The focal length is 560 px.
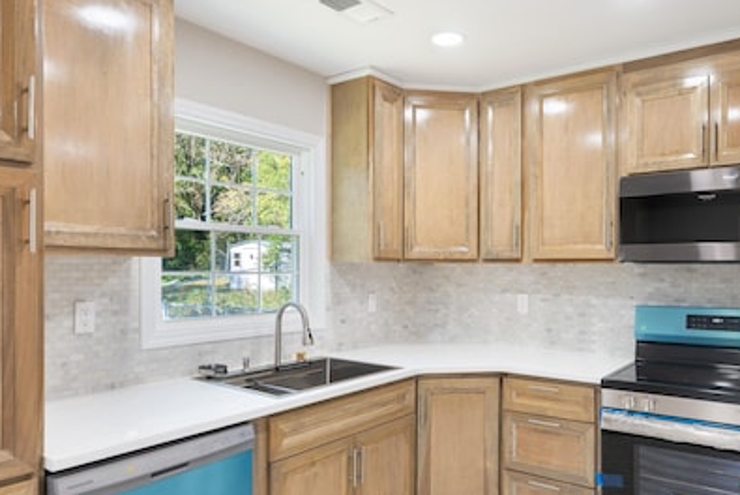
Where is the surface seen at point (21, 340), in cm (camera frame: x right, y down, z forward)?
(-86, 24, 148)

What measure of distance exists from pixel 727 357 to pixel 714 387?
498 millimetres

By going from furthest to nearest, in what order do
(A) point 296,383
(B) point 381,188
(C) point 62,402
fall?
(B) point 381,188, (A) point 296,383, (C) point 62,402

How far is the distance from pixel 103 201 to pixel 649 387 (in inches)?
88.0

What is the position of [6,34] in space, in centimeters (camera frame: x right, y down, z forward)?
(-87, -50, 153)

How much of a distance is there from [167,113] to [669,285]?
2.55 m

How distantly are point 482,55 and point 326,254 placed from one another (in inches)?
53.1

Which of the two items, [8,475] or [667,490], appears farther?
[667,490]

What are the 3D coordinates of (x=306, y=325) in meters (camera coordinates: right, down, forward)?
(-0.28, 0.37, 2.61)

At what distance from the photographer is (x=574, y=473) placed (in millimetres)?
2523

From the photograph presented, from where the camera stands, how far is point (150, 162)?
2176mm

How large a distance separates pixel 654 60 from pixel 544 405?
1788 millimetres

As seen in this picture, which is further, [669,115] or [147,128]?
[669,115]

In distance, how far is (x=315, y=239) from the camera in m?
3.26

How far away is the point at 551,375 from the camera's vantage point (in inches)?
103

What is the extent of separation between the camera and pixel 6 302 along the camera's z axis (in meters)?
1.47

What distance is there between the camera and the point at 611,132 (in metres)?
2.88

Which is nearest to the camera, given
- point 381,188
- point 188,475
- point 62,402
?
point 188,475

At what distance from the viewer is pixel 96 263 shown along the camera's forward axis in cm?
231

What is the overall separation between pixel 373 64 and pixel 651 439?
2.33m

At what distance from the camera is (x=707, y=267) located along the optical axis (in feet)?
9.15

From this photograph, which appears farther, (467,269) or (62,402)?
(467,269)

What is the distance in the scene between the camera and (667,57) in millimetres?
2736
